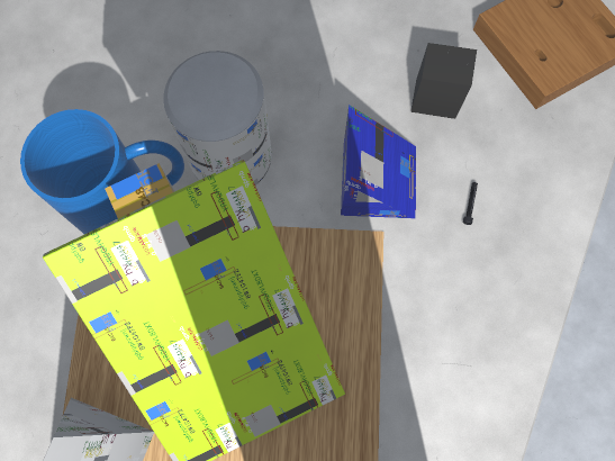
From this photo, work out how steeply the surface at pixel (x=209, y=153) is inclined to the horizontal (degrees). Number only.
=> 90
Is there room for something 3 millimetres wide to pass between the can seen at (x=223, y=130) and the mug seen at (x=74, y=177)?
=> yes
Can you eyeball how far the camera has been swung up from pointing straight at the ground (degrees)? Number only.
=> 18
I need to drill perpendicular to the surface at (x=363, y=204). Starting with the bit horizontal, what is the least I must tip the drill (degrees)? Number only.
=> 0
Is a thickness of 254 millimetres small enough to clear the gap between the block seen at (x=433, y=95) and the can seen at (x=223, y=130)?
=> no
